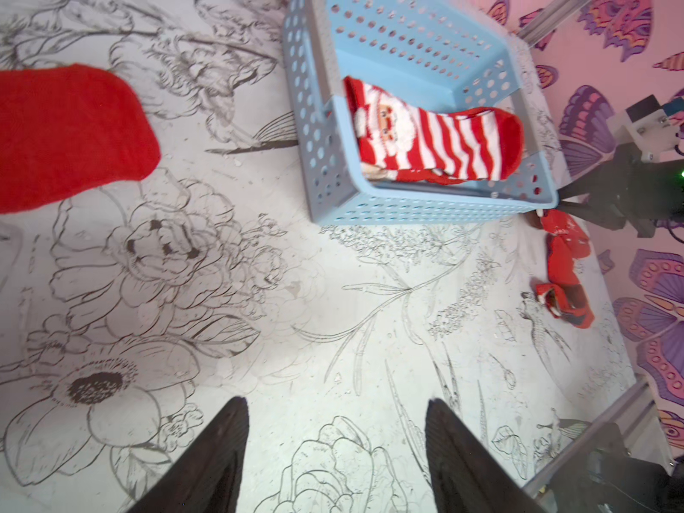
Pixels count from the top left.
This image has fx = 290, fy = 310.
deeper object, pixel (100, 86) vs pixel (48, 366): Pixel (100, 86)
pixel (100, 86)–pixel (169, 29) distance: 8 cm
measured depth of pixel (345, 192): 20 cm
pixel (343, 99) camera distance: 19 cm
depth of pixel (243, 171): 23 cm
